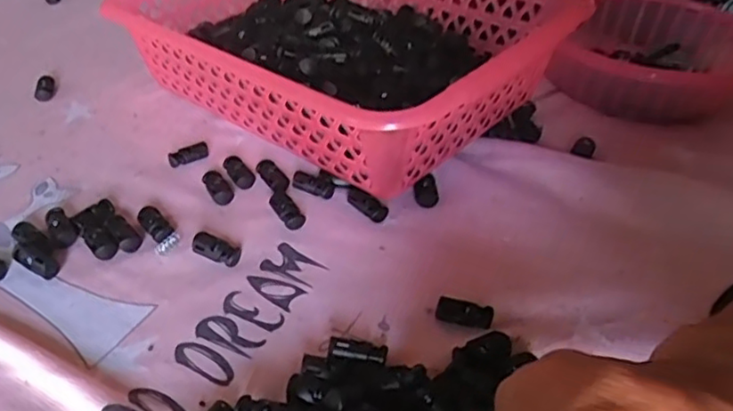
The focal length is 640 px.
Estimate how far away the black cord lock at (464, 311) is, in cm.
32.7
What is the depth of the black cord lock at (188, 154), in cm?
44.6
